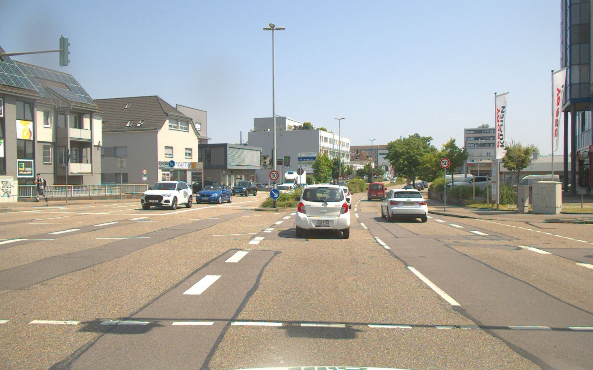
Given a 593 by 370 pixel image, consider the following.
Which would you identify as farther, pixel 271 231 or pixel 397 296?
pixel 271 231

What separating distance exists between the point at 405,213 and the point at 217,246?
425 inches

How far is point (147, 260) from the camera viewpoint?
32.5ft

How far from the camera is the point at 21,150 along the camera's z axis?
4134cm

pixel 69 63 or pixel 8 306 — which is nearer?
pixel 8 306

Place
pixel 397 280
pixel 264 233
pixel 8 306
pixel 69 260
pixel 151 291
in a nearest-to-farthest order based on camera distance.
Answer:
pixel 8 306 → pixel 151 291 → pixel 397 280 → pixel 69 260 → pixel 264 233

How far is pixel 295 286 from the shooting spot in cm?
758

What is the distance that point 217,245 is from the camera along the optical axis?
12.5 m

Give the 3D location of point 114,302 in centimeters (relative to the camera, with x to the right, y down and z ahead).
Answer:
(-242, 148, 645)

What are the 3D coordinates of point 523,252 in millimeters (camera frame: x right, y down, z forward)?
(5285, 1589, 11847)

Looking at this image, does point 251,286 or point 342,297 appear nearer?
point 342,297

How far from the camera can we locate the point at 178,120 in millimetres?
65936

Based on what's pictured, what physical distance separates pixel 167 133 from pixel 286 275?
57.9 meters

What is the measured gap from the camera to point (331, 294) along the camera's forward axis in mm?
7108

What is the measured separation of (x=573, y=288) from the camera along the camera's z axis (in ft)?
25.4

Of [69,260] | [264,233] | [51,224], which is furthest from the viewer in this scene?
[51,224]

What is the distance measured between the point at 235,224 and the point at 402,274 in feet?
35.3

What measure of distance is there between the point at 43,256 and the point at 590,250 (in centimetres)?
1251

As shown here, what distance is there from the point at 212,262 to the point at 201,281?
6.37 ft

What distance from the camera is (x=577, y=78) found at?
132 ft

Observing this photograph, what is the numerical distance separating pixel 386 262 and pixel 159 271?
14.4ft

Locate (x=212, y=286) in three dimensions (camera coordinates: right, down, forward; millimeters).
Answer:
(-1353, 1513, 7574)

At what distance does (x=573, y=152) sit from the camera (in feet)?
132
